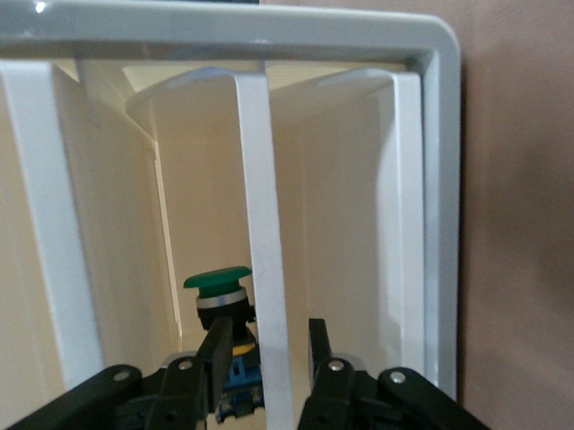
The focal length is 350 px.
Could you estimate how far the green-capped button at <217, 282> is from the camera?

179 mm.

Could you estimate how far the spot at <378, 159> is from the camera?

166 mm.

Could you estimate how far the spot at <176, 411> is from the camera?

89 mm.

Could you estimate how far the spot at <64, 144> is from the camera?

105 mm.

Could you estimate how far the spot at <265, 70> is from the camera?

131 mm.

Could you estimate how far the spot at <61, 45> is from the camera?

103 mm.

